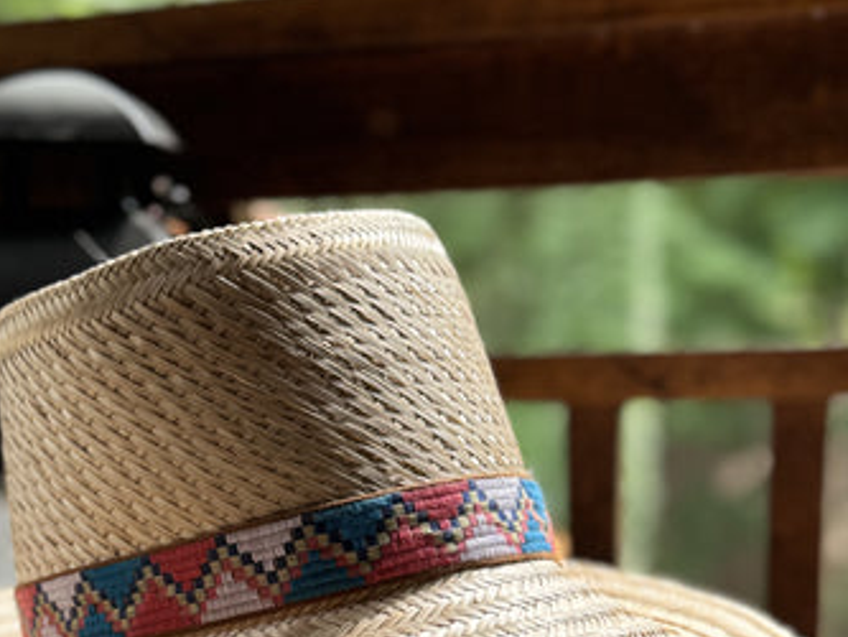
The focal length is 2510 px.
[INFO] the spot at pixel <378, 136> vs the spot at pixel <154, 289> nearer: the spot at pixel <154, 289>
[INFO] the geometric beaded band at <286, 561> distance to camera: 0.838 m
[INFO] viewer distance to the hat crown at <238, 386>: 0.846 m
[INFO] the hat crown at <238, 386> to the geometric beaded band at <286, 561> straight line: 0.062 m
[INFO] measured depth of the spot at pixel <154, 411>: 0.855 m
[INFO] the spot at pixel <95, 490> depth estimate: 0.868 m
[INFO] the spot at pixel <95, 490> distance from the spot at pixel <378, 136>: 0.397 m
